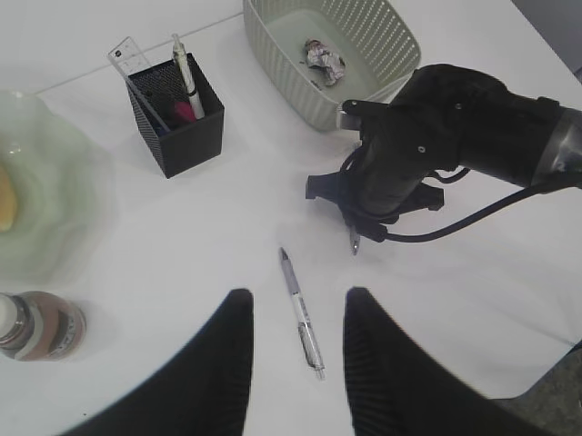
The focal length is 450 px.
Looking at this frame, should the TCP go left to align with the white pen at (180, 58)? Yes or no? yes
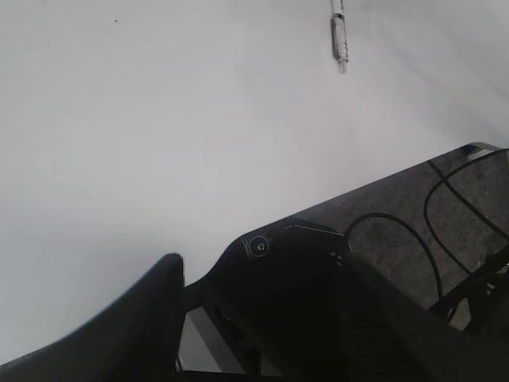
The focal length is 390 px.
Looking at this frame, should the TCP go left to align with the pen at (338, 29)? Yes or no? no
